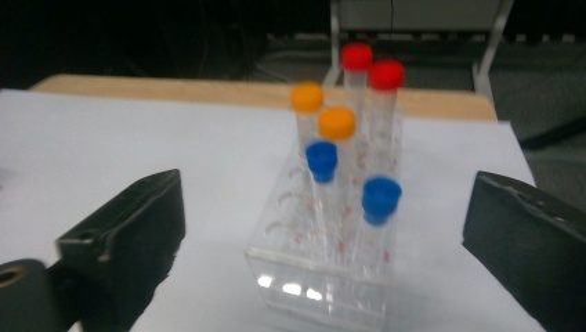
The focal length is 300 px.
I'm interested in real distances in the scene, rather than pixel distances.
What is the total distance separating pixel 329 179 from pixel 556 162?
1.29m

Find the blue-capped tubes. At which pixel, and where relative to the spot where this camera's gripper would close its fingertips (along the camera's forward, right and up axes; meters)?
(321, 161), offset (0.035, 0.005, 0.009)

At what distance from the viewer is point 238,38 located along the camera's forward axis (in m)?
1.62

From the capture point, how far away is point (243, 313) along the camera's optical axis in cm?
21.1

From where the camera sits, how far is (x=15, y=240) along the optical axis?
283mm

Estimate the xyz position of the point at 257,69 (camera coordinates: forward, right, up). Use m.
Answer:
(1.865, -0.216, 0.595)

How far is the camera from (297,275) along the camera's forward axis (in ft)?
0.58

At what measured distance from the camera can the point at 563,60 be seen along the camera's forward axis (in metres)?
1.56

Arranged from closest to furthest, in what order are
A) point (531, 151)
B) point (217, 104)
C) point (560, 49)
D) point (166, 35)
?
point (217, 104) → point (531, 151) → point (166, 35) → point (560, 49)

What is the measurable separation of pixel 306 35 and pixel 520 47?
1.31 meters

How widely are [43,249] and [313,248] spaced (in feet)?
0.86

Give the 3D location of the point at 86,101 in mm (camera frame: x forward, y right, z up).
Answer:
(477, -330, 102)

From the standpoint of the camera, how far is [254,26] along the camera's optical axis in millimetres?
1825

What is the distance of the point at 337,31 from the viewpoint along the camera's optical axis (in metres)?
1.57

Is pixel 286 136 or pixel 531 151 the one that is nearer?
pixel 286 136

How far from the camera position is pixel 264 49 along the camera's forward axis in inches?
80.48

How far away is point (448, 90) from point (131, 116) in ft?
4.81

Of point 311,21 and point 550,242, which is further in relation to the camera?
point 311,21
